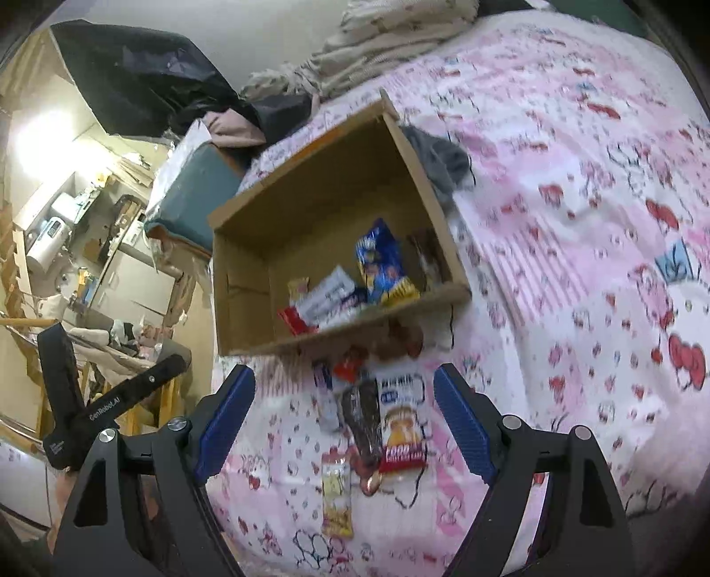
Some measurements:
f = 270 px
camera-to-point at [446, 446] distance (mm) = 201
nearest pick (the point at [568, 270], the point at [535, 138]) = point at [568, 270]
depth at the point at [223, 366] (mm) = 463
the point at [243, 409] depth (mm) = 97
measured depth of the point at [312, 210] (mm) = 363
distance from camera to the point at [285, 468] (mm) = 285
